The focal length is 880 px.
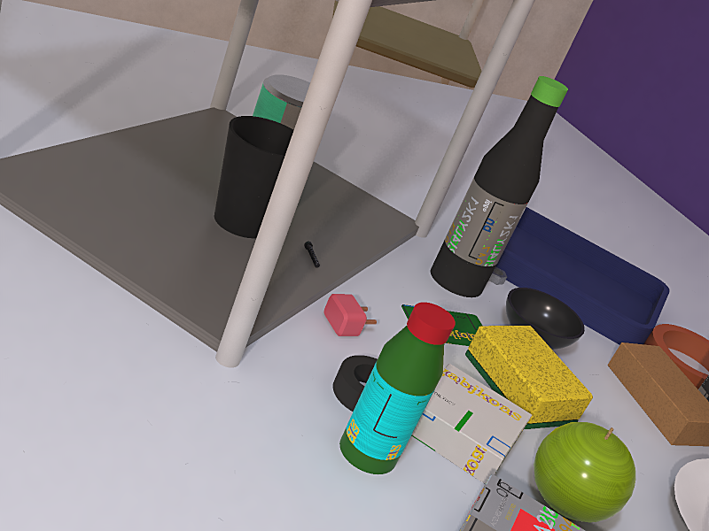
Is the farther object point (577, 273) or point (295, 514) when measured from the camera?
point (577, 273)

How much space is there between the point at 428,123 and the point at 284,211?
2.512 feet

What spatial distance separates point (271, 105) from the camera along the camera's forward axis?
0.874m

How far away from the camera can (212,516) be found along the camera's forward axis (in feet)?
1.799

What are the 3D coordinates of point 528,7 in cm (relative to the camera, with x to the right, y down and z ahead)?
(17.2, -25.5, 86.2)

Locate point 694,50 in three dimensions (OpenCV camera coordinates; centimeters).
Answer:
(54.1, -34.2, 139.4)

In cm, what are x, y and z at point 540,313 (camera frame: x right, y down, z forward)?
(19.3, 5.0, 91.1)

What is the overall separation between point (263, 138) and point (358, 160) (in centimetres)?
28.8

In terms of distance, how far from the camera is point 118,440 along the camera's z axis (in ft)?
1.884

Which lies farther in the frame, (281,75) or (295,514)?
(281,75)

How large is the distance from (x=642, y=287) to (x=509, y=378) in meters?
0.374

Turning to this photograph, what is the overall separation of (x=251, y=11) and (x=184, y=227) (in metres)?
0.331

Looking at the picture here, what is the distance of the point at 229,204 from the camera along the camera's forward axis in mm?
813

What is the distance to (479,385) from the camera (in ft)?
2.377

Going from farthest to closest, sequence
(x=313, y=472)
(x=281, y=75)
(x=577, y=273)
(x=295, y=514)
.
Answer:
(x=577, y=273), (x=281, y=75), (x=313, y=472), (x=295, y=514)

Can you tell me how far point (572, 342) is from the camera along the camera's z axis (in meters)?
0.853

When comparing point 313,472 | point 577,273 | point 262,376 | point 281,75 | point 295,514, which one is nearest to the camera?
point 295,514

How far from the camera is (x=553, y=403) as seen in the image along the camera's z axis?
2.424ft

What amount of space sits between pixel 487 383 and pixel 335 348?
0.474 ft

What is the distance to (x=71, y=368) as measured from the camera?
615 mm

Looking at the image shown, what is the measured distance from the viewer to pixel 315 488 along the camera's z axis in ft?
1.972

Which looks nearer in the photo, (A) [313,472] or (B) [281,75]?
(A) [313,472]

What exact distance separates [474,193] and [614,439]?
0.303 m
